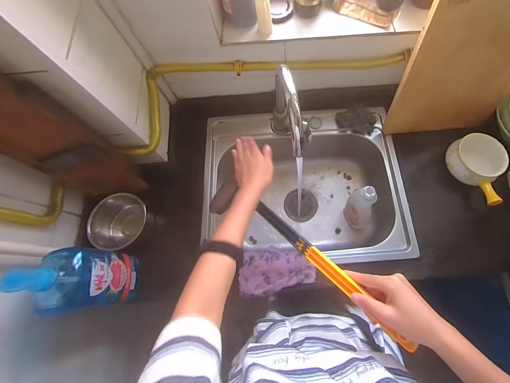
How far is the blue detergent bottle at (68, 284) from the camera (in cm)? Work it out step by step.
Opposite edges: (0, 290), (139, 267)
Real span ≈ 27.0 cm
Apparent span = √((139 − 0)² + (290 − 267)²) = 141 px
Focal length ≈ 280 px
Distance = focal length × real span / apparent span = 280 × 27.0 / 141 = 53.6 cm
